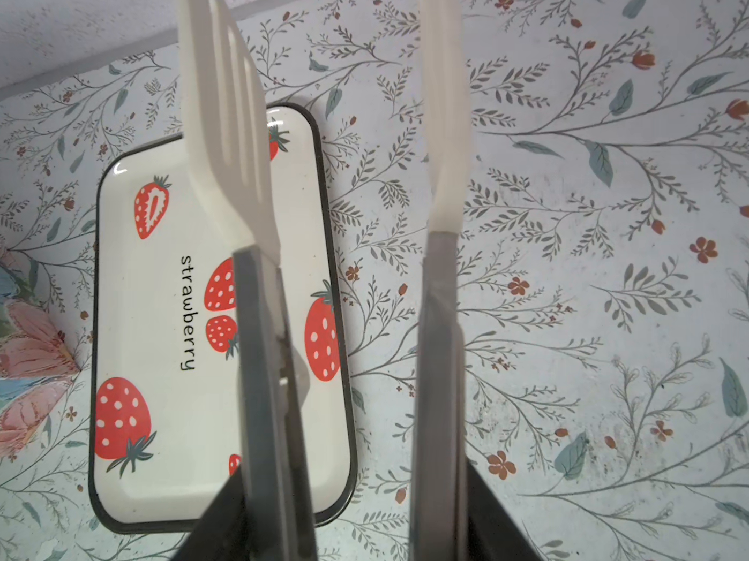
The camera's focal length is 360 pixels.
> Along the gripper's pointing direction, how far is the fingertip plane from the strawberry tray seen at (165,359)? In cm, please. Tell me briefly.
21.7 centimeters forward.
> Left of the end effector or right of it, where's the strawberry tray? Tell me briefly.
Should be left.
